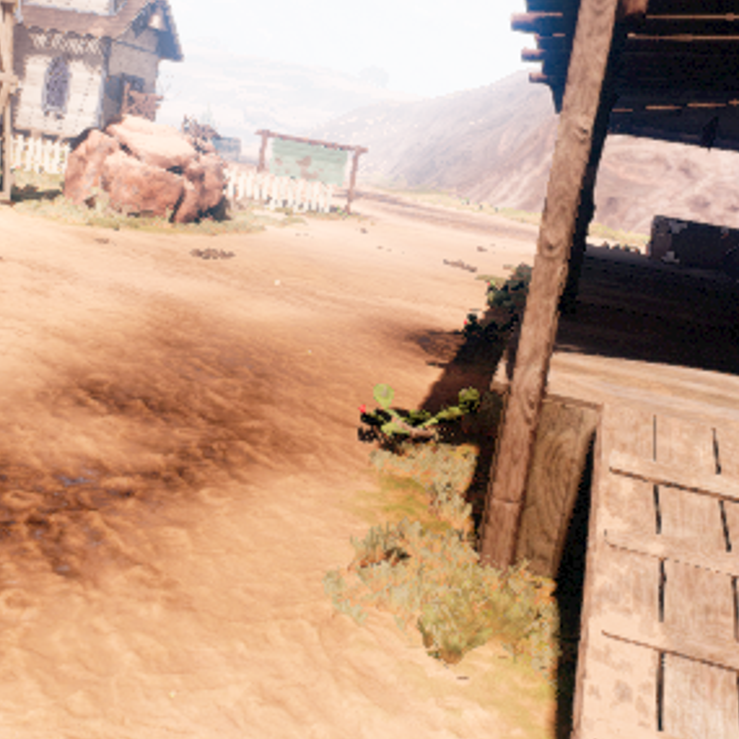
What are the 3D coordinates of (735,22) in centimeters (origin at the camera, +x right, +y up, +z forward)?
(337, 321, 710)

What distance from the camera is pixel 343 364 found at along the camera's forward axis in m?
8.14

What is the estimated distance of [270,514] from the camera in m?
4.75

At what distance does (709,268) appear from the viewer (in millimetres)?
15789

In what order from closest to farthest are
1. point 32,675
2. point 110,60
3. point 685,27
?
1. point 32,675
2. point 685,27
3. point 110,60

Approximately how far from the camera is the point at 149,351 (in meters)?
7.49

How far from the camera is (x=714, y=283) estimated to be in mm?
12611

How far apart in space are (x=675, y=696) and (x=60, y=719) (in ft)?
6.81

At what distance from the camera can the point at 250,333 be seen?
879cm

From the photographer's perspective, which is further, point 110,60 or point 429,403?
point 110,60

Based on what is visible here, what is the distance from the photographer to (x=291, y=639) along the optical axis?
3.68 m

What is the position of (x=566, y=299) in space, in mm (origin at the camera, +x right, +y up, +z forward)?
(1685, 643, 7004)

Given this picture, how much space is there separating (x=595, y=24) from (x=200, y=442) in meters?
3.55

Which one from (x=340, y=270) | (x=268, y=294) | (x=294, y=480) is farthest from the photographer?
(x=340, y=270)

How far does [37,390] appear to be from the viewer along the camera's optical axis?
6.07 meters

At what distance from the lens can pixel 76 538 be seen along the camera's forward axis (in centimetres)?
418

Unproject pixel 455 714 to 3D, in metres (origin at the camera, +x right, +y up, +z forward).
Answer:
(0.33, -1.24, 3.36)

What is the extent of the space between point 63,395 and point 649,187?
44.7 m

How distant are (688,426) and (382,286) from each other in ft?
31.2

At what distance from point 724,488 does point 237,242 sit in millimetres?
12907

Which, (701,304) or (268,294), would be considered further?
(268,294)

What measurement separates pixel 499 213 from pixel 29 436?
1736 inches
